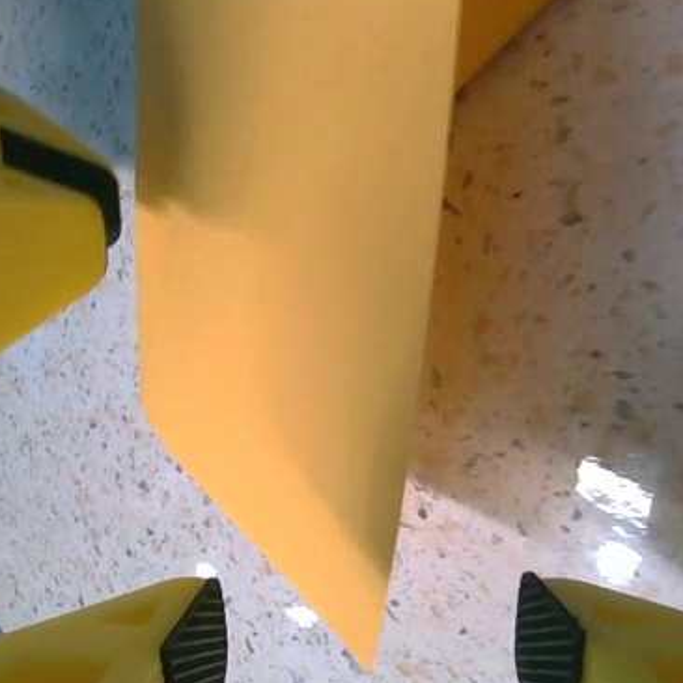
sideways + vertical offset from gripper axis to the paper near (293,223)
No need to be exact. The in-plane displacement from the gripper axis to the paper near (293,223) amounts to 1 cm to the left and 4 cm up.
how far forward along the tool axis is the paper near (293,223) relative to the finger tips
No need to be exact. Along the tool axis, the paper near (293,223) sits beyond the tool tip by 4 cm.
